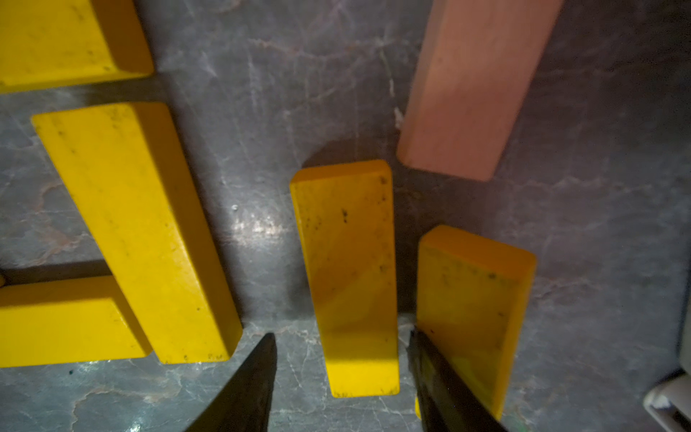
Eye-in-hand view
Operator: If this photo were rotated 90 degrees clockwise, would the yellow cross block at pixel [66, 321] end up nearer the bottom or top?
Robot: top
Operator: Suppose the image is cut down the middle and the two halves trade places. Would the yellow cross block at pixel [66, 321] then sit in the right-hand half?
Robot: yes
